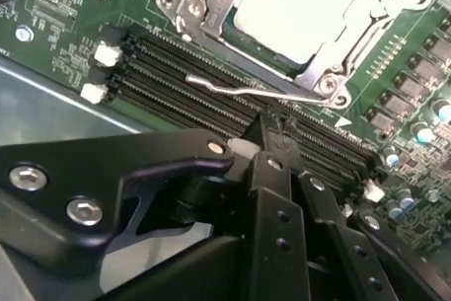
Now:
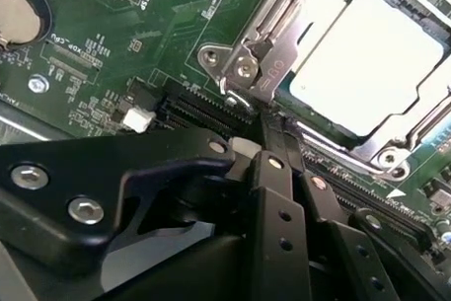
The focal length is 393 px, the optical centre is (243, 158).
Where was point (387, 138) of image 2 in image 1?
[325, 66]
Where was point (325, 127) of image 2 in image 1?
[271, 60]
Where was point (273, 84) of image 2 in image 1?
[220, 19]
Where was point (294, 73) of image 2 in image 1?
[236, 8]
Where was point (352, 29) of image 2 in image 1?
out of view
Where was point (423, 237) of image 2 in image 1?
[371, 161]
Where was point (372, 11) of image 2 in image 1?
out of view
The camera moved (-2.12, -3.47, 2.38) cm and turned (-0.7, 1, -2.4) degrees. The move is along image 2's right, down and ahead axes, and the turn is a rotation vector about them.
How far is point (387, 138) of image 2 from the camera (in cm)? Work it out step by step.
Same point in image 1: (325, 66)
Lens distortion: small
Without the rotation = (325, 66) rotated by (0.7, -1, 2.4) degrees = (322, 65)
Parallax in y = 65 - 138 = -73 px
Pixels from centre = 65 - 158 = -93 px
Depth = (focal length * move down - pixels from centre * move ahead) / parallax = (393 * (-3.47) - (-93) * 2.38) / (-73) = (-1363.71 - (-221.34)) / (-73) = -1142.37 / (-73) = 15.6 cm
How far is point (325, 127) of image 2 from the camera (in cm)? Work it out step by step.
Same point in image 1: (271, 60)
Lens distortion: small
Without the rotation = (271, 60) rotated by (0.7, -1, 2.4) degrees = (268, 56)
Parallax in y = 56 - 127 = -71 px
Pixels from centre = 56 - 158 = -102 px
Depth = (focal length * move down - pixels from centre * move ahead) / parallax = (393 * (-3.47) - (-102) * 2.38) / (-71) = (-1363.71 - (-242.76)) / (-71) = -1120.95 / (-71) = 15.8 cm
